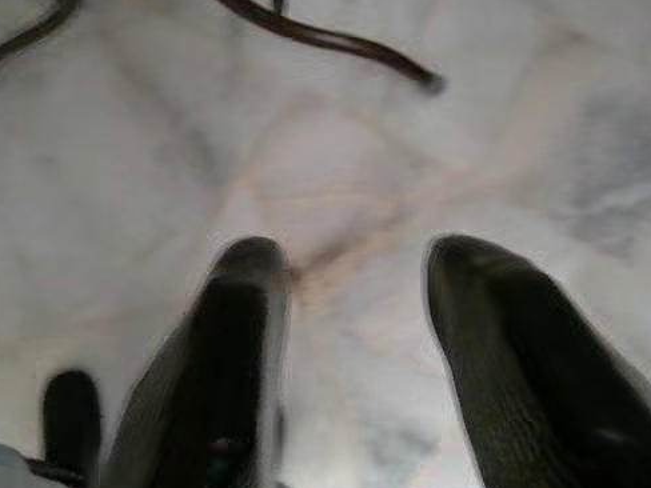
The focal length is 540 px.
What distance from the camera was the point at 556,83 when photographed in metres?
0.779

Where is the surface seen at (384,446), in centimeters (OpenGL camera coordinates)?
(6.8, -23.3, -63.3)

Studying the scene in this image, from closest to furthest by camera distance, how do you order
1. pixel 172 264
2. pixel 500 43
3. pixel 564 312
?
1. pixel 564 312
2. pixel 172 264
3. pixel 500 43

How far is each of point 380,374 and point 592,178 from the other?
0.377m

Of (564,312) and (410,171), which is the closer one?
(564,312)

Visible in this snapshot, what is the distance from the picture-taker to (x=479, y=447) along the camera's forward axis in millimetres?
84

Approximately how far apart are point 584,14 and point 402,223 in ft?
1.497

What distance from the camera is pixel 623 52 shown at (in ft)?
2.653

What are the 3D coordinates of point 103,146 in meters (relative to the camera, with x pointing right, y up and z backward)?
(-0.320, 0.141, -0.748)

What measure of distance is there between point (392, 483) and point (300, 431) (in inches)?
4.67

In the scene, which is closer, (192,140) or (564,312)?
(564,312)

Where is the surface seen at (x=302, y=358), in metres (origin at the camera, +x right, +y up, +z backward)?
(-0.029, -0.137, -0.654)

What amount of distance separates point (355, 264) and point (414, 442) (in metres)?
0.216

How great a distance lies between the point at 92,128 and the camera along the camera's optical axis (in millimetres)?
758

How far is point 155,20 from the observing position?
0.782 m

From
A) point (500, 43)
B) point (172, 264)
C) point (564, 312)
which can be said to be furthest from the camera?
point (500, 43)

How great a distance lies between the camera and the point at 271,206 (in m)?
0.687

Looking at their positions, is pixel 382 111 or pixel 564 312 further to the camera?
pixel 382 111

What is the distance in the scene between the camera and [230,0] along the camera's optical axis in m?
0.525

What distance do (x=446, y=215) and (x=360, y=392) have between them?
0.794ft

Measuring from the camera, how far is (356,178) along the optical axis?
692mm

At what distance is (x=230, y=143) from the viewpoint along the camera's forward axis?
712mm

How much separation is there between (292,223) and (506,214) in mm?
269
